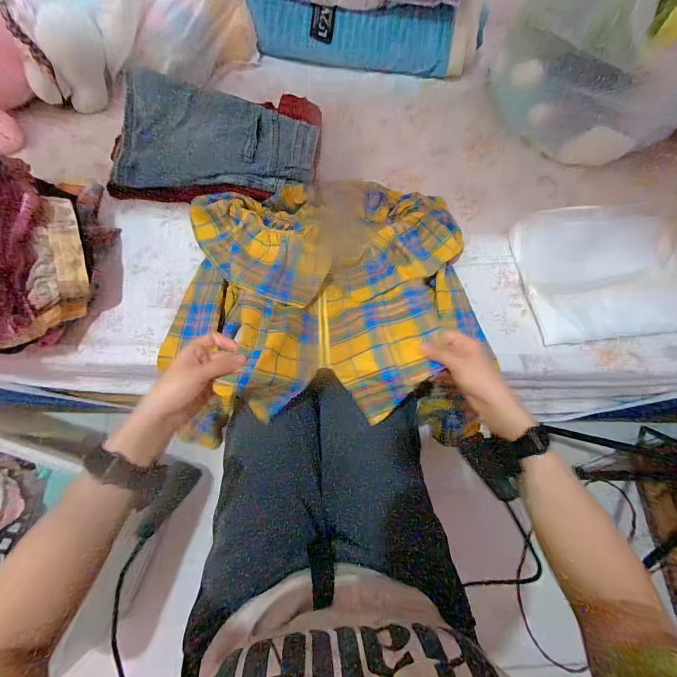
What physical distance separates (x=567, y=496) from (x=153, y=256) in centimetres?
66.5

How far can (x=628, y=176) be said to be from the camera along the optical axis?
656mm

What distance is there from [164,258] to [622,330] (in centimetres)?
79.1

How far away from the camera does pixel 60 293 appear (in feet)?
1.454

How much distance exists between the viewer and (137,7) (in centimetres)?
59.1

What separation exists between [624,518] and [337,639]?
1003 millimetres

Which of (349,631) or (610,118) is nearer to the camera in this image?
(349,631)

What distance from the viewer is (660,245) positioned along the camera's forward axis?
60.0 cm

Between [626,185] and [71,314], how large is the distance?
100.8 centimetres

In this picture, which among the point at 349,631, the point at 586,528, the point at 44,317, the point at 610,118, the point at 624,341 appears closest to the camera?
the point at 349,631

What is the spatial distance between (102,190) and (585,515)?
839 mm

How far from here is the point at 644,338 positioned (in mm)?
580

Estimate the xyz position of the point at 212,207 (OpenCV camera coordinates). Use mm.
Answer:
(-216, -224, 565)

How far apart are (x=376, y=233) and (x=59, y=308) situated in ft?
1.568

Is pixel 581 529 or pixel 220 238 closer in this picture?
pixel 581 529

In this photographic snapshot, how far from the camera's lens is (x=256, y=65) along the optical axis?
0.766 m

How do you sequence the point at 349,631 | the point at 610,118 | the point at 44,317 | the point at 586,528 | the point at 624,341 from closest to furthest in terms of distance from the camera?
the point at 349,631 → the point at 586,528 → the point at 44,317 → the point at 624,341 → the point at 610,118

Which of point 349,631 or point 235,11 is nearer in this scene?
point 349,631

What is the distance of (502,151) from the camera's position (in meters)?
0.700

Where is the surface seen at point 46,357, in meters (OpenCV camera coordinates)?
(-0.438, 0.028, 0.496)

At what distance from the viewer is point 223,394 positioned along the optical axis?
14.78 inches

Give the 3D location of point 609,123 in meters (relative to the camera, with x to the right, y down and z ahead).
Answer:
(0.528, -0.419, 0.644)

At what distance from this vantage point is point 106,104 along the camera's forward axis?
0.659 metres
